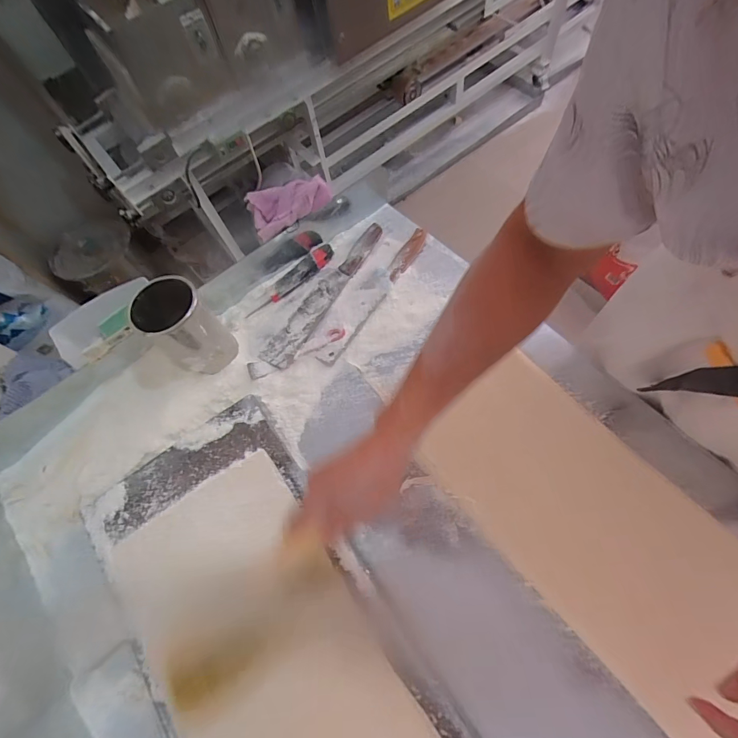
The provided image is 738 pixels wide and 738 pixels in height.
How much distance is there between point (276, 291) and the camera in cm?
68.4

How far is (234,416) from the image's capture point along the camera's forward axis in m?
0.55

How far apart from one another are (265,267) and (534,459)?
549mm

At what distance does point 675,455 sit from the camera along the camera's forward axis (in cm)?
52.3

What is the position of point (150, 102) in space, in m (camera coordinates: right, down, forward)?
(-0.640, -0.781, 1.133)

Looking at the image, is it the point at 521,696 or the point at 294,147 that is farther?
the point at 294,147

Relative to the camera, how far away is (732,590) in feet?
1.48

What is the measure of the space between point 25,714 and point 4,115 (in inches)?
63.37

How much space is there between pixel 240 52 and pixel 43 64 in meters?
0.57

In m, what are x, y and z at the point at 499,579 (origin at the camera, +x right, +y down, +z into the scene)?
(0.162, 0.261, 0.479)

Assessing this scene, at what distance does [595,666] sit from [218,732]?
0.41m

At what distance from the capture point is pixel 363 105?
86.03 inches

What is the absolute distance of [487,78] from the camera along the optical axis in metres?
2.08

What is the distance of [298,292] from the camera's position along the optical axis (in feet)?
2.26

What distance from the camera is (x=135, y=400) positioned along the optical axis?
1.948 feet

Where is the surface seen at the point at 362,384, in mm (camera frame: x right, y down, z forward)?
(-10, 24, 610)

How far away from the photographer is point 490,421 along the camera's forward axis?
58.5cm

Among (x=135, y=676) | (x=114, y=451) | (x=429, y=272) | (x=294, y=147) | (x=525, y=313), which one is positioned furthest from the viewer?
(x=294, y=147)

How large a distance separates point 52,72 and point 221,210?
770mm

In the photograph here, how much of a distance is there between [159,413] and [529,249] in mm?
546

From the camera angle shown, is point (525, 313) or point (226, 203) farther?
point (226, 203)

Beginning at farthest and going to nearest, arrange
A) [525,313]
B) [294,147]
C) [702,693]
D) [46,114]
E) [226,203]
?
[226,203], [294,147], [46,114], [702,693], [525,313]

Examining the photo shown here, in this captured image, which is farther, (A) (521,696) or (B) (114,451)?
(B) (114,451)
